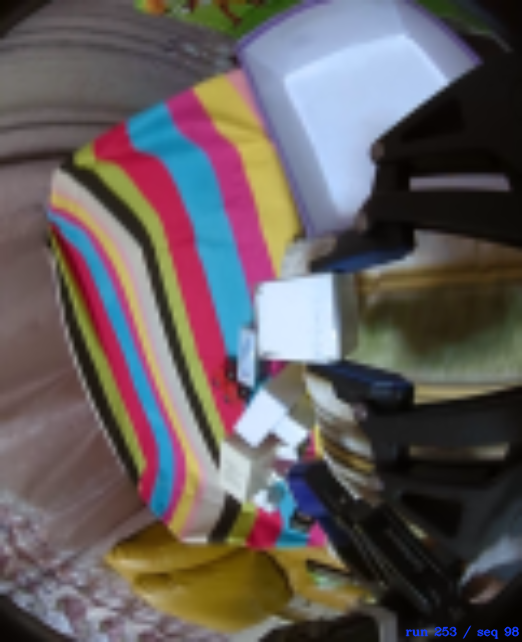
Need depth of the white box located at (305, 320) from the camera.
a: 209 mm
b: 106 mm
b: 106 mm
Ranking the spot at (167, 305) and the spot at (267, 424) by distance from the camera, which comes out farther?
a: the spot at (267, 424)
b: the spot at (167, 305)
b: the spot at (167, 305)
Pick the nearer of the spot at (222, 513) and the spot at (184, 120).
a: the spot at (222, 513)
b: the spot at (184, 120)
b: the spot at (184, 120)
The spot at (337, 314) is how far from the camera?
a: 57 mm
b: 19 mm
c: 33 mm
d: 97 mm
d: 97 mm
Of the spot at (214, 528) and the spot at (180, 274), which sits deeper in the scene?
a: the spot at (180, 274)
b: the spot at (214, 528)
b: the spot at (214, 528)
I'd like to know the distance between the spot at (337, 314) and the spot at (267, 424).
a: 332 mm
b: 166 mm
b: 166 mm
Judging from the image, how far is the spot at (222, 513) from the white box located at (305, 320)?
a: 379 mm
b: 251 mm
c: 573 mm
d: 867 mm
c: 573 mm
